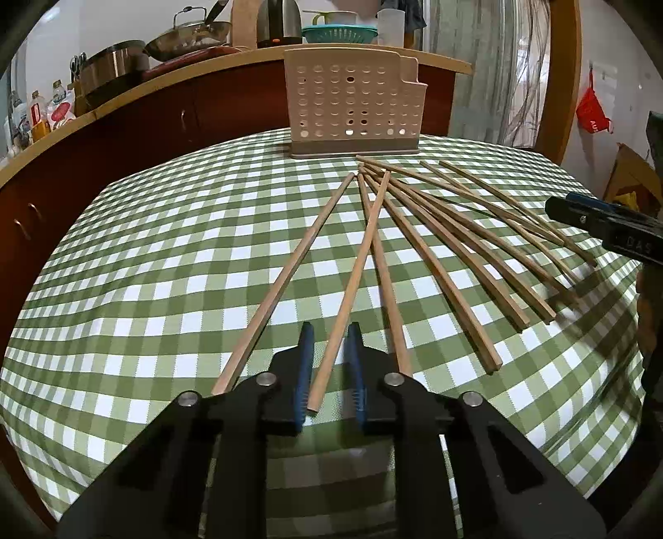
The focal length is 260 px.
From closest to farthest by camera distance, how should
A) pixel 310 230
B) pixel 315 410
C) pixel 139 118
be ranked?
pixel 315 410 < pixel 310 230 < pixel 139 118

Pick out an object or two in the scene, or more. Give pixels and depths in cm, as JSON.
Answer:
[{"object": "beige perforated utensil holder", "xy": [352, 104], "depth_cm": 26.4}, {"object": "green checked tablecloth", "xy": [158, 265], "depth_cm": 17.0}]

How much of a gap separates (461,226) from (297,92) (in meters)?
0.23

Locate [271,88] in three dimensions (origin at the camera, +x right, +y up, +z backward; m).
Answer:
(-0.153, 0.456, -0.523)

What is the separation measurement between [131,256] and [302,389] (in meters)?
0.21

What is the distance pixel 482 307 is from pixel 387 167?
200 millimetres

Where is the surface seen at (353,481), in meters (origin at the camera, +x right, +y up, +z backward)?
(0.009, -0.088, -0.077)

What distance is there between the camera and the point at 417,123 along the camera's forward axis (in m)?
0.30

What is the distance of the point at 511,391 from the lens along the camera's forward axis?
100 millimetres

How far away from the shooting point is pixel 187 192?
260 mm

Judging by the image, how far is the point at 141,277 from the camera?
6.30 inches

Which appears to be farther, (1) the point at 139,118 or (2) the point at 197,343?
(1) the point at 139,118

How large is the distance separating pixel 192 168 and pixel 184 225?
0.17 meters

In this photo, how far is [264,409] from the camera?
0.217ft

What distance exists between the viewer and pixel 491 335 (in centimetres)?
12.6

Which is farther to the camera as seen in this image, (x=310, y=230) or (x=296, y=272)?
(x=310, y=230)

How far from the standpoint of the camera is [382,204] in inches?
8.62

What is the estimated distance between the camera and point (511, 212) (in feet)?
0.74
